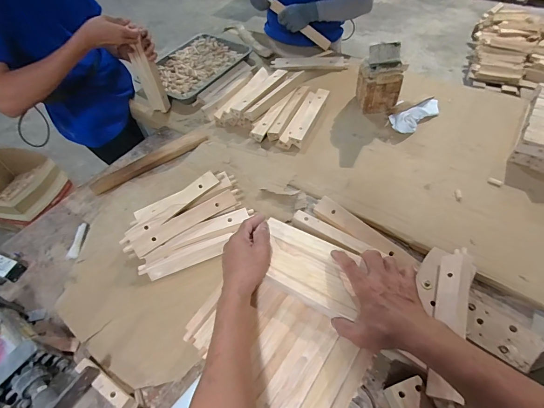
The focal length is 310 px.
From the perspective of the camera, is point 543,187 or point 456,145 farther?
point 456,145

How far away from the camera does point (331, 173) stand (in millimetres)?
843

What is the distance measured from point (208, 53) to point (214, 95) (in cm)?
27.6

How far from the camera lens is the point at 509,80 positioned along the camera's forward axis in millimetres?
2153

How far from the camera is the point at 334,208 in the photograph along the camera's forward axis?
0.744 metres

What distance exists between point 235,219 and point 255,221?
18.1 cm

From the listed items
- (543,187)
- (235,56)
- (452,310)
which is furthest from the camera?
(235,56)

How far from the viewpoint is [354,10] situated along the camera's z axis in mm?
1100

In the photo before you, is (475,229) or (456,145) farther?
(456,145)

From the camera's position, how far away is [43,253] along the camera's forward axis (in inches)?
29.81

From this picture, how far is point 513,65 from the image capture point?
7.077 ft

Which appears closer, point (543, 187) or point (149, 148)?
point (543, 187)

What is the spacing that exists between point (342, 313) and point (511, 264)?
0.432 meters

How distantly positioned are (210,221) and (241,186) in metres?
0.141

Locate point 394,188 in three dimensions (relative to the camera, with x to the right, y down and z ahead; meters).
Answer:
(0.316, -0.040, 0.807)

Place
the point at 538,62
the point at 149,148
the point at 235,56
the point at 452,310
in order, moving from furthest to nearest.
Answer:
the point at 538,62, the point at 235,56, the point at 149,148, the point at 452,310

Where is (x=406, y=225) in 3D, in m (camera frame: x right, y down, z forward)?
(0.317, 0.050, 0.738)

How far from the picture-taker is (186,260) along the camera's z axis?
698mm

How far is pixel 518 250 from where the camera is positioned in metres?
0.668

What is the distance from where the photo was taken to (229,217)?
2.439ft

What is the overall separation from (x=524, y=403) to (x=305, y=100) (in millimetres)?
883

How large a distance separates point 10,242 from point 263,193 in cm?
65.4

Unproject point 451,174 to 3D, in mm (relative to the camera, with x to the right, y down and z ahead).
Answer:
(468, -76, 818)
